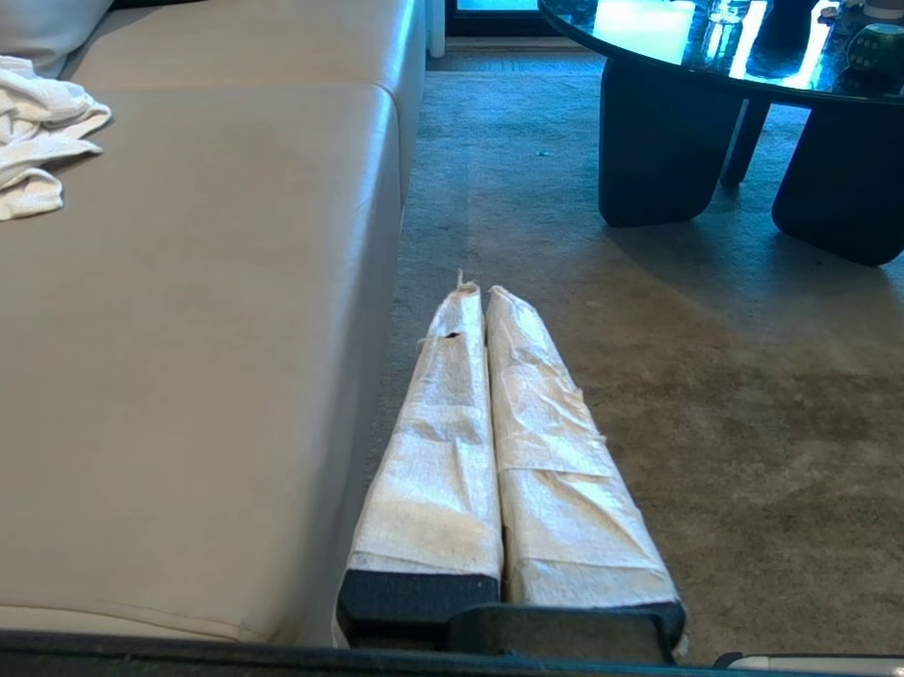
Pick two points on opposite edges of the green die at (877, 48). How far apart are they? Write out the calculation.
Physical size ~ 6.0 cm
Edges: (877, 23), (877, 71)
Size in the image = 71 - 23 = 48 px
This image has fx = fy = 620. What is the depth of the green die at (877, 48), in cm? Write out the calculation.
Depth = focal length * physical size / size in the image = 620 * 6.0 / 48 = 77.5 cm
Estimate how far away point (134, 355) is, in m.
0.456
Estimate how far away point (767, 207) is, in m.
1.374
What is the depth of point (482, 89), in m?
1.890
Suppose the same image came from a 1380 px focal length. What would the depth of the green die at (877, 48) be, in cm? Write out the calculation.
Depth = focal length * physical size / size in the image = 1380 * 6.0 / 48 = 172.5 cm
